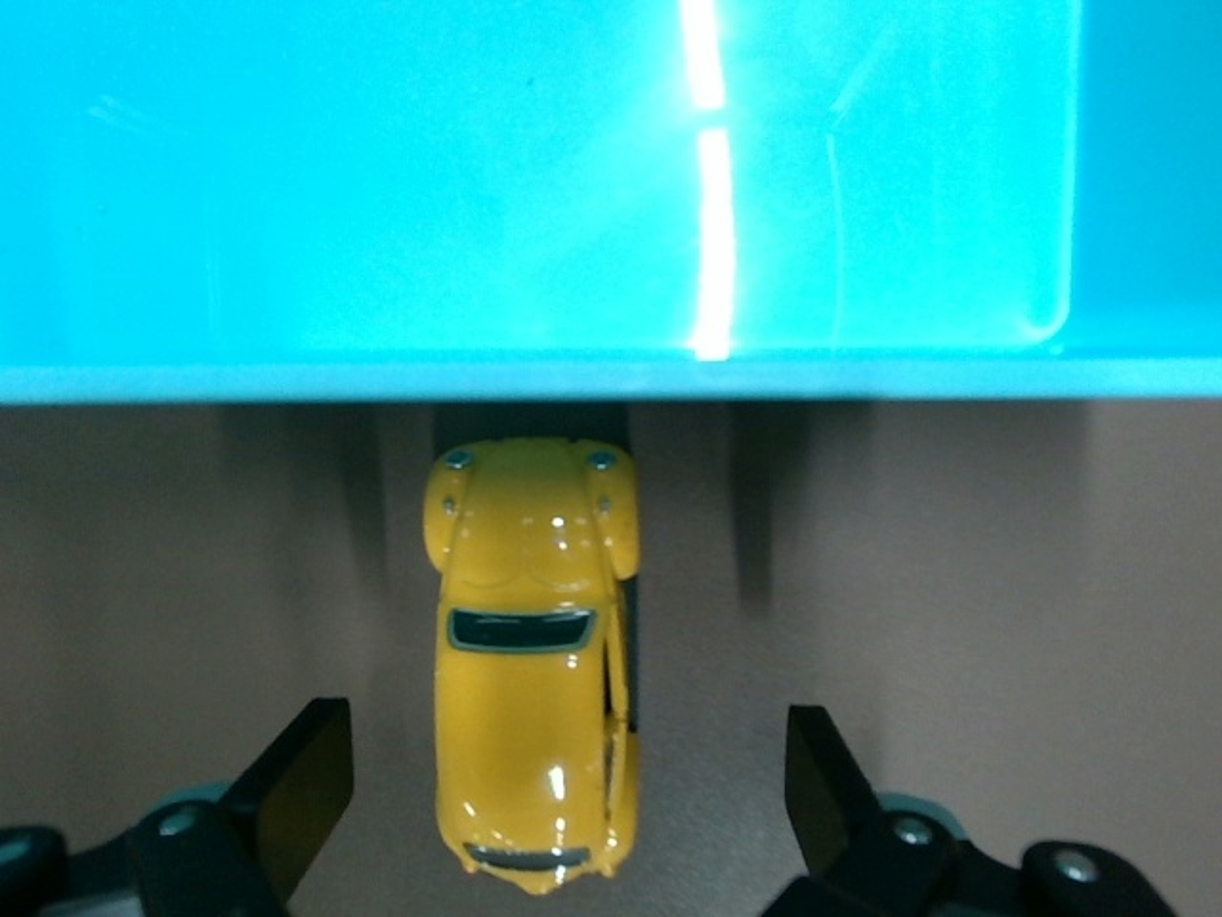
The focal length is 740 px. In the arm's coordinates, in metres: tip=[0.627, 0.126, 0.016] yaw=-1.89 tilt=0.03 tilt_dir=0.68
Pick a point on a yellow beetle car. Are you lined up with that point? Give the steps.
Yellow beetle car: at (535, 658)
Going straight down, the gripper lands at: (570, 746)
Error right in the image ≈ -0.005 m
Error up in the image ≈ 0.025 m
Image right, in the arm's axes = (cos(yaw), sin(yaw)) = (cos(-1.89), sin(-1.89)) = (-0.314, -0.949)
Image up, in the arm's axes = (-sin(yaw), cos(yaw)) = (0.949, -0.314)
Move = error right * image right + error up * image up = -0.005 * (-0.314, -0.949) + 0.025 * (0.949, -0.314) = (0.025, -0.003) m
Target = tip + move = (0.627, 0.126) + (0.025, -0.003) = (0.652, 0.123) m
Length of the move = sqrt(0.025^2 + (-0.003)^2) = 0.025 m
Lined up (within 0.02 m)? 0.025 >= 0.02, so no
